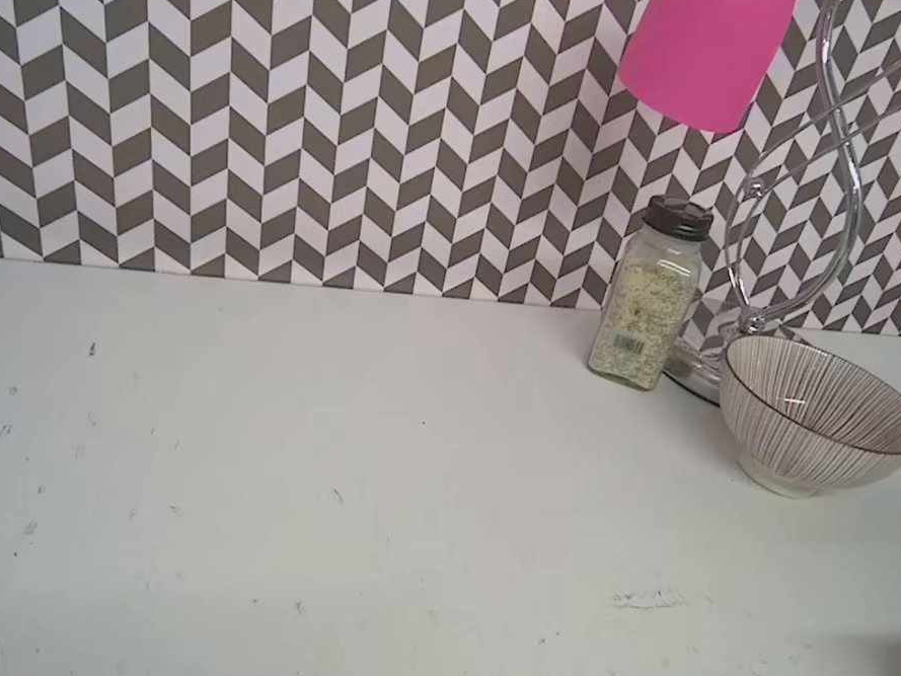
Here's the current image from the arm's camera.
Input: Let's figure out how wide the spice jar at x=660, y=269 is. A rough figure will do. Write numbers in words.
Output: two inches
Input: Along the viewing direction, how far away is the ribbed bowl at x=795, y=429? A rough figure will do. Write numbers in words.
Output: fourteen inches
Input: How far is the spice jar at x=660, y=269 from where the picture was taken? A rough figure will do. Write numbers in words.
Output: seventeen inches
Input: In the actual world, the spice jar at x=660, y=269 is how far from the ribbed bowl at x=795, y=429? A rough figure will do. Write numbers in words.
Output: five inches
